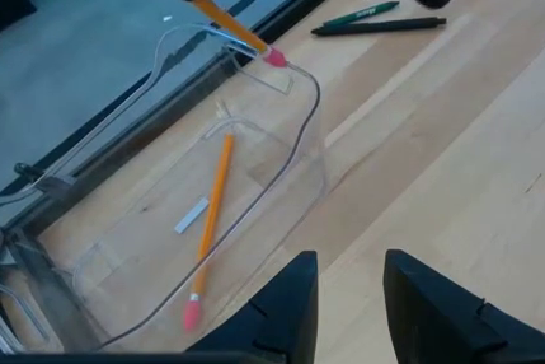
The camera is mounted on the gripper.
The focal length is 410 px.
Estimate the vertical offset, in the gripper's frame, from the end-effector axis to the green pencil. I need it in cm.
10.5 centimetres up.
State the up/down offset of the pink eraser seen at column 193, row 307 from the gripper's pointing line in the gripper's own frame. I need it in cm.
14.2 centimetres down.
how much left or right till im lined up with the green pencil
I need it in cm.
7.2 centimetres to the right.
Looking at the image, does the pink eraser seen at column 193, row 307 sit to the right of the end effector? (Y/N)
N.
